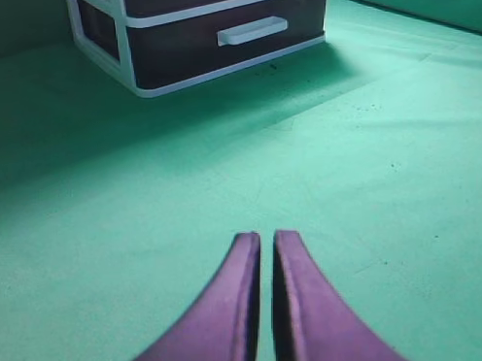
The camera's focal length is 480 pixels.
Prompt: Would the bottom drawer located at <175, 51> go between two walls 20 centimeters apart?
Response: yes

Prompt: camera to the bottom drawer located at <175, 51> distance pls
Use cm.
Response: 62

